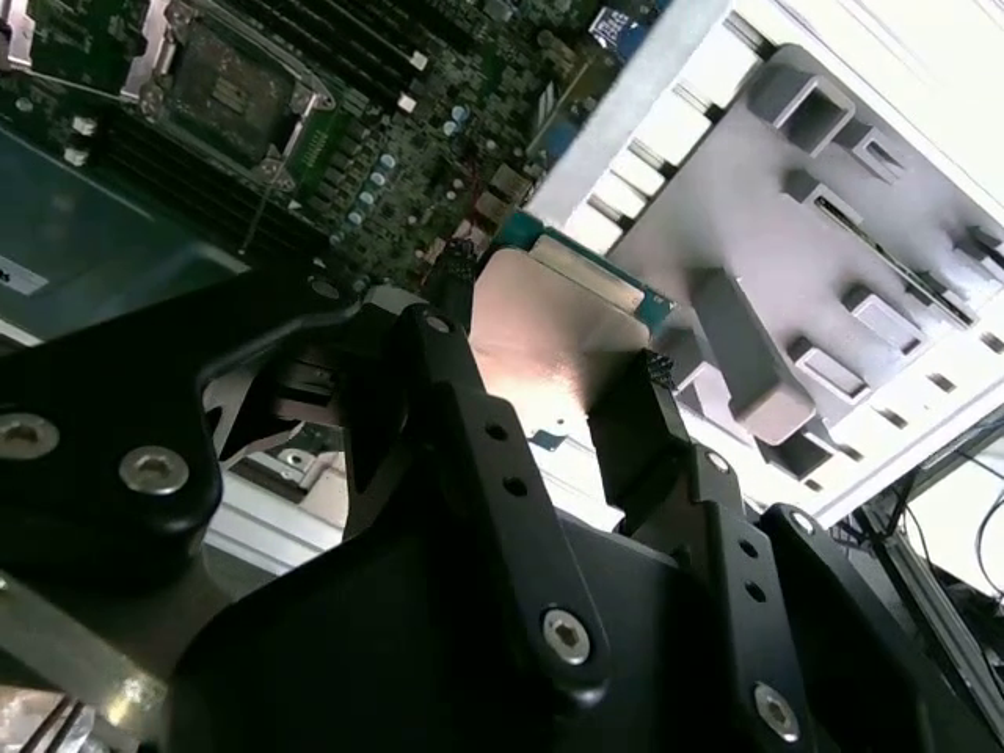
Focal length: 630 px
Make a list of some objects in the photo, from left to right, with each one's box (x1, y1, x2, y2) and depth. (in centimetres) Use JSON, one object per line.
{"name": "green computer motherboard", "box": [0, 0, 656, 287], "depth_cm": 35.4}
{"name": "metal server chassis", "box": [0, 264, 1001, 753], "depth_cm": 6.8}

